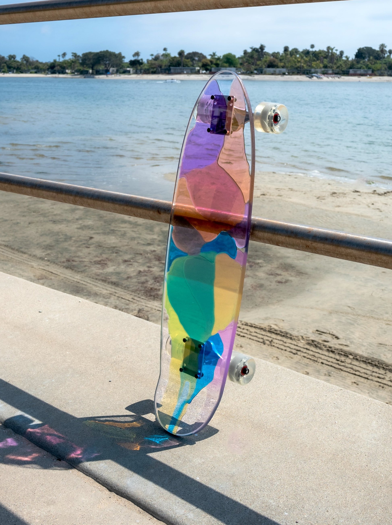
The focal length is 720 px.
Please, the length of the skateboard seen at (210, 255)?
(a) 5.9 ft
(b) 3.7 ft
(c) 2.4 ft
(c)
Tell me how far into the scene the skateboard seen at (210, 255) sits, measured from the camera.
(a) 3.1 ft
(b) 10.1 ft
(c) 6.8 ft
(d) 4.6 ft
(d)
